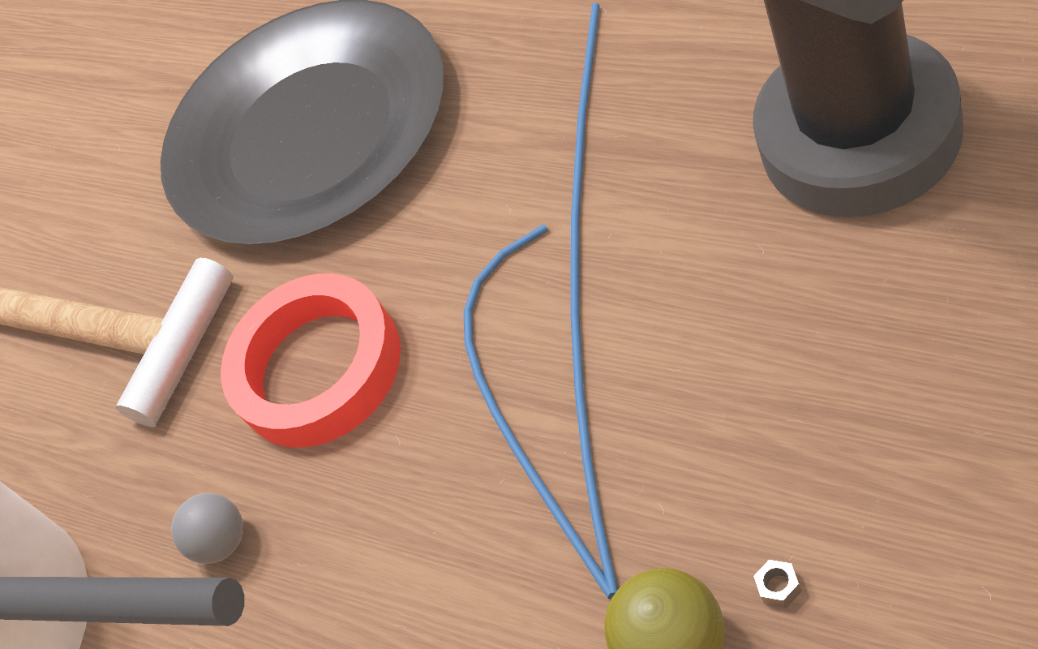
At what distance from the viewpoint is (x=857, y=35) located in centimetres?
69.6

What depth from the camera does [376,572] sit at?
0.764 m

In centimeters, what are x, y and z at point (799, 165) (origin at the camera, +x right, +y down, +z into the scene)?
(15.5, -8.8, 77.2)

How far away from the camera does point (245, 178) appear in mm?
959

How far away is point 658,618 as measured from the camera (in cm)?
63.7

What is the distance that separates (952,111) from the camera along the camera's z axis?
2.492 feet

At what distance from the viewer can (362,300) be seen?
2.752 ft

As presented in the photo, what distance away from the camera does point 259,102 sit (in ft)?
3.267

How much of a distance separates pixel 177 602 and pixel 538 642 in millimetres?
183

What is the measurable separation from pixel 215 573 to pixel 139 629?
53 millimetres

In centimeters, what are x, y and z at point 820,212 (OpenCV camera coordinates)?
(17.0, -6.3, 78.7)

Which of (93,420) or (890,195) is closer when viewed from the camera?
(890,195)

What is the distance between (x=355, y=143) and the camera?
94.1 cm

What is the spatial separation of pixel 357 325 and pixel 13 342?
0.263 meters

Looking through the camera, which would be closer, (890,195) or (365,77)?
(890,195)

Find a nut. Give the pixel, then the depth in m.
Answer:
(769, 573), 0.684 m

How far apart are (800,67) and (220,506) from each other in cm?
39.6

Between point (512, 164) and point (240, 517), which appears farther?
point (512, 164)

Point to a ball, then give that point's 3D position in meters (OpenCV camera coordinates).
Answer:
(207, 528), at (-0.173, 0.113, 0.773)
